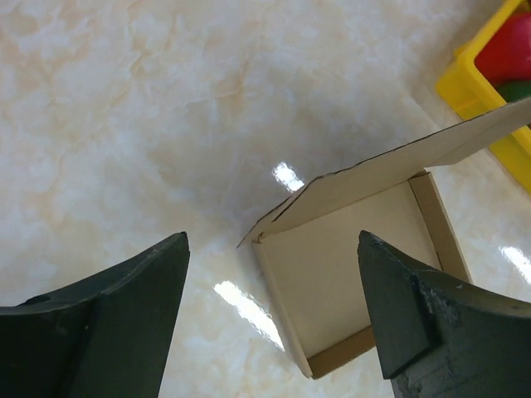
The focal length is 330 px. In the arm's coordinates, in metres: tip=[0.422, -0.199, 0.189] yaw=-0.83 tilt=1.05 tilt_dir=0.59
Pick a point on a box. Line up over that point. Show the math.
Box: at (304, 240)
Spot straight below the gripper: (231, 247)
Gap right in the picture ~ 0.075 m
Gap up in the picture ~ 0.007 m
Picture right, in the arm's axes = (cos(yaw), sin(yaw)) = (cos(-0.83), sin(-0.83)) = (0.675, -0.738)
Picture up, in the arm's axes = (-sin(yaw), cos(yaw)) = (0.738, 0.675)
Move = gap right * picture right + gap up * picture up = 0.075 * (0.675, -0.738) + 0.007 * (0.738, 0.675) = (0.056, -0.051) m
Goal = tip + move = (0.422, -0.199) + (0.056, -0.051) = (0.478, -0.250) m
Length of the move = sqrt(0.056**2 + (-0.051)**2) = 0.076 m
Lined up before moving (within 0.02 m)? 0.076 >= 0.02, so no
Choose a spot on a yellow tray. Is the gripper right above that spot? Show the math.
Yellow tray: at (463, 87)
Spot straight below the gripper: (231, 247)
Gap right in the picture ~ 0.253 m
Gap up in the picture ~ 0.177 m
Picture right, in the arm's axes = (cos(yaw), sin(yaw)) = (cos(-0.83), sin(-0.83)) = (0.675, -0.738)
Picture up, in the arm's axes = (-sin(yaw), cos(yaw)) = (0.738, 0.675)
Move = gap right * picture right + gap up * picture up = 0.253 * (0.675, -0.738) + 0.177 * (0.738, 0.675) = (0.301, -0.067) m
Goal = tip + move = (0.422, -0.199) + (0.301, -0.067) = (0.723, -0.266) m
Length of the move = sqrt(0.301**2 + (-0.067)**2) = 0.308 m
Lined up (within 0.02 m)? 0.308 >= 0.02, so no
